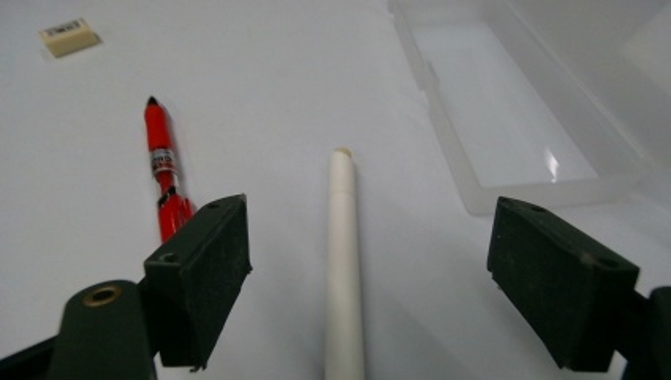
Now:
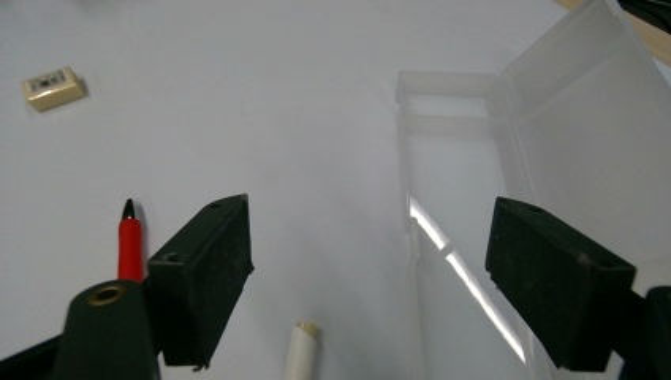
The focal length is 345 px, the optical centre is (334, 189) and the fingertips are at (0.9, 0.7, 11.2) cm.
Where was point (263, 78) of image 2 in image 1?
[265, 11]
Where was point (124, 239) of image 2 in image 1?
[150, 121]
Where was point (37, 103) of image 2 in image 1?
[53, 47]
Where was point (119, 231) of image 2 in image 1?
[145, 117]
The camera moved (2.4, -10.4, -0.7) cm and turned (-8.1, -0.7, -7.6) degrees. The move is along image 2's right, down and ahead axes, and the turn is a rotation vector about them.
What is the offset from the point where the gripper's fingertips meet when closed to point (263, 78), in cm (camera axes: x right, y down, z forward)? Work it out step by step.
Match in image 1: (265, 11)
Lens distortion: small
With the camera's turn undone = (265, 11) rotated by (8.1, 0.7, 7.6) degrees = (293, -64)
Shift in y = -64 - 78 = -142 px
Pixels from centre = -64 - 189 = -253 px
Depth = (focal length * move down - pixels from centre * move ahead) / shift = (345 * (-10.4) - (-253) * (-0.7)) / (-142) = (-3588 - 177.1) / (-142) = -3765.1 / (-142) = 26.5 cm
Right of the camera = (x - centre x) * depth / focal length = (263 - 334) * 26.5 / 345 = -5.5 cm
Down from the camera = (y - centre y) * depth / focal length = (78 - 189) * 26.5 / 345 = -8.5 cm
Offset = (right, down, depth) - fingertips = (-5.5, -8.5, 26.5) - (0.9, 0.7, 11.2) = (-6.4, -9.2, 15.3) cm
Would the fingertips close on that exact spot? no
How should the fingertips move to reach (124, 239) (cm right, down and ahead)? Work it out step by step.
Match in image 1: (150, 121)
Lens distortion: small
With the camera's turn undone = (150, 121) rotated by (8.1, 0.7, 7.6) degrees = (162, 44)
Shift in y = 44 - 239 = -195 px
Pixels from centre = 44 - 189 = -145 px
Depth = (focal length * move down - pixels from centre * move ahead) / shift = (345 * (-10.4) - (-145) * (-0.7)) / (-195) = (-3588 - 101.5) / (-195) = -3689.5 / (-195) = 18.9 cm
Right of the camera = (x - centre x) * depth / focal length = (124 - 334) * 18.9 / 345 = -11.5 cm
Down from the camera = (y - centre y) * depth / focal length = (239 - 189) * 18.9 / 345 = 2.7 cm
Offset = (right, down, depth) - fingertips = (-11.5, 2.7, 18.9) - (0.9, 0.7, 11.2) = (-12.4, 2.0, 7.7) cm
Would the fingertips close on that exact spot? no
